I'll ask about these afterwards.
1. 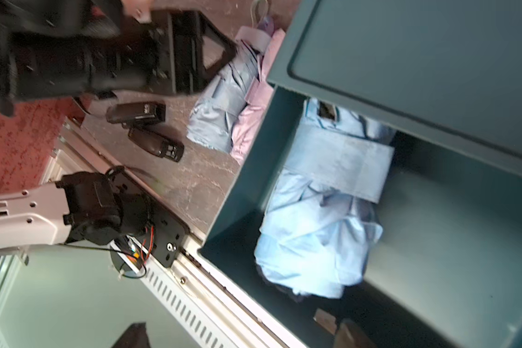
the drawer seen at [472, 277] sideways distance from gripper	Right: 0.143 m
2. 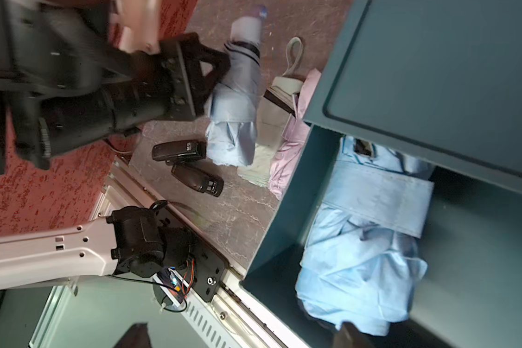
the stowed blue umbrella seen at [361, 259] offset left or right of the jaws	Right: 0.074 m
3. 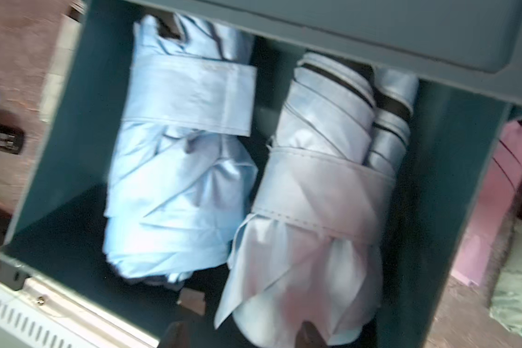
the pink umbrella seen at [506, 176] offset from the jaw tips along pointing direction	0.171 m
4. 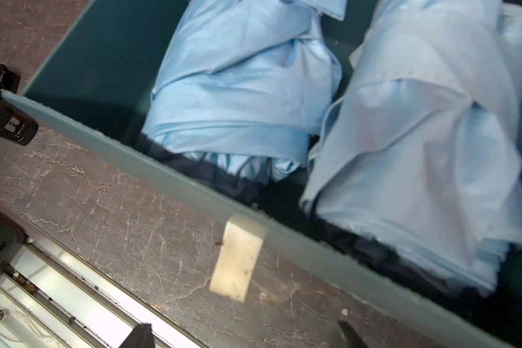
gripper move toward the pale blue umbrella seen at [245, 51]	Right: 0.002 m, up: 0.072 m, forward: 0.051 m
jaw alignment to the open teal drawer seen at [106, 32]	Left: 0.060 m, up: 0.075 m
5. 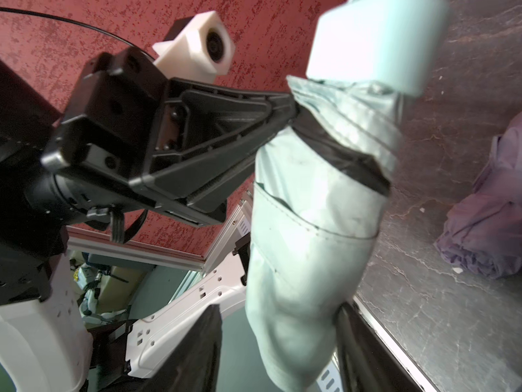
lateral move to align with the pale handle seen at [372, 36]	Right: 0.029 m
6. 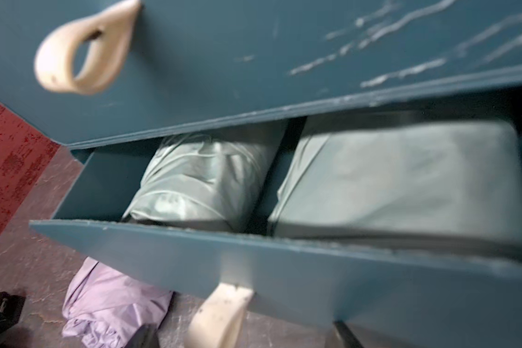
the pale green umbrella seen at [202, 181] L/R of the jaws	Left
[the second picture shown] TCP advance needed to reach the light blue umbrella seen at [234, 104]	0.263 m
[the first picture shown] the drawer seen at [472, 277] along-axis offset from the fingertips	0.081 m
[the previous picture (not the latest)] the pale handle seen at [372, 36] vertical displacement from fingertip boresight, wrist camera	Up: 0.097 m
